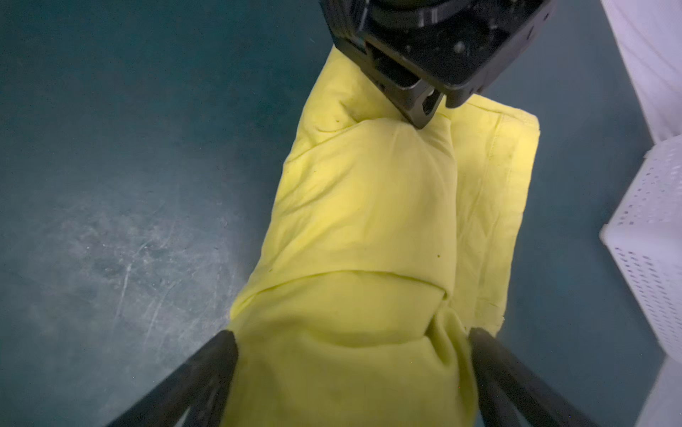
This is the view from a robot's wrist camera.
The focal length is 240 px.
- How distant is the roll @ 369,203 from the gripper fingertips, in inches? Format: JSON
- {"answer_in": 2.6}
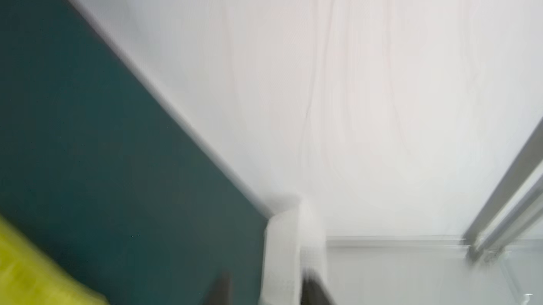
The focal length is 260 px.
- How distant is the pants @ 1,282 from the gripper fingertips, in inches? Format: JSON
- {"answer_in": 8.9}
